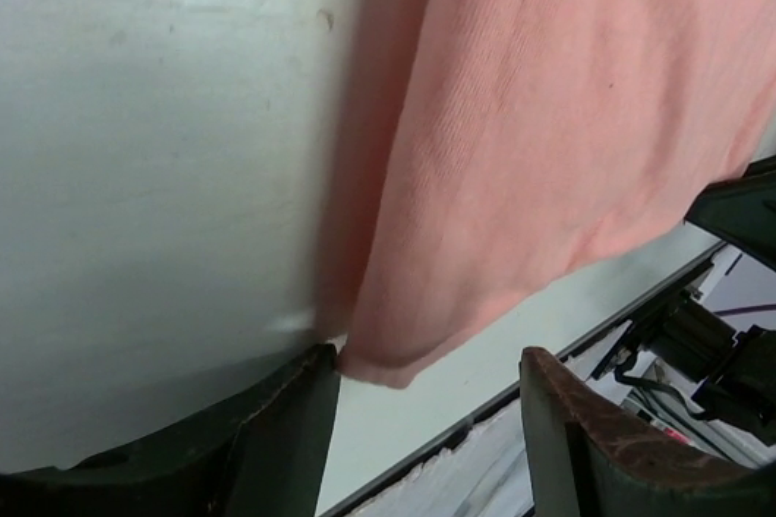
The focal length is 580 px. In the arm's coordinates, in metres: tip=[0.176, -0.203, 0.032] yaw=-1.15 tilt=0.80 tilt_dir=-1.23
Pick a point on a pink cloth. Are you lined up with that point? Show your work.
Pink cloth: pixel (672, 34)
Going straight down, the gripper lands at: (422, 354)
Offset right in the image ≈ 0.082 m
Offset up in the image ≈ 0.055 m
Image right, in the arm's axes = (cos(yaw), sin(yaw)) = (cos(-1.15), sin(-1.15)) = (0.408, -0.913)
Image up, in the arm's axes = (-sin(yaw), cos(yaw)) = (0.913, 0.408)
Move = offset right · image right + offset up · image up = 0.082 · (0.408, -0.913) + 0.055 · (0.913, 0.408) = (0.084, -0.052) m
Target = tip + move = (0.176, -0.203) + (0.084, -0.052) = (0.260, -0.255) m
Distance to move = √(0.084² + (-0.052)²) = 0.099 m
Lined up (within 0.02 m)? 0.099 ≥ 0.02, so no
